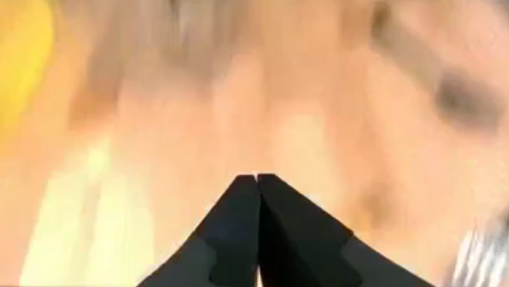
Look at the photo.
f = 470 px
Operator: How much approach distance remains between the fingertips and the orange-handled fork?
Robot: 0.165 m
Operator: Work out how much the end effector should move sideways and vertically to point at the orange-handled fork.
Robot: right 0.174 m; down 0.139 m
